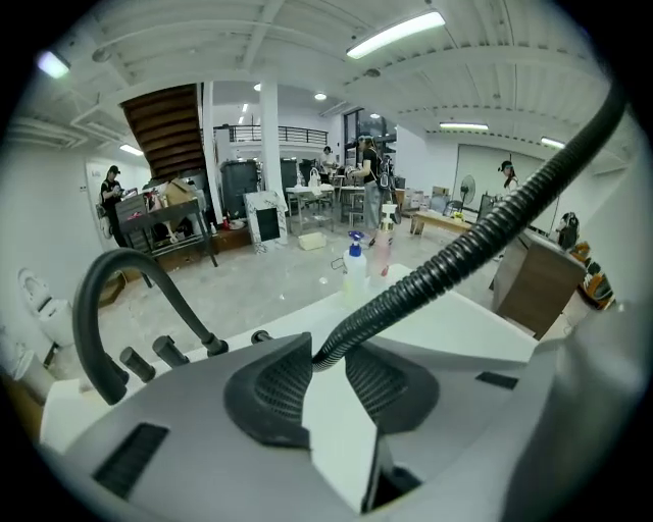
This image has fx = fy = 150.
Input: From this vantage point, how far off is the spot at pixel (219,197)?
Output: 205 cm
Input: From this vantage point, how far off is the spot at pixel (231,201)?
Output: 206 cm
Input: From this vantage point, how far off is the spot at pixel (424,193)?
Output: 470 cm
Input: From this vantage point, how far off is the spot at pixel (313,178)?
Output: 246 cm
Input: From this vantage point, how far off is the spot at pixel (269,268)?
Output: 166 cm
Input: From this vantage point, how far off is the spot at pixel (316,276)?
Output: 153 cm
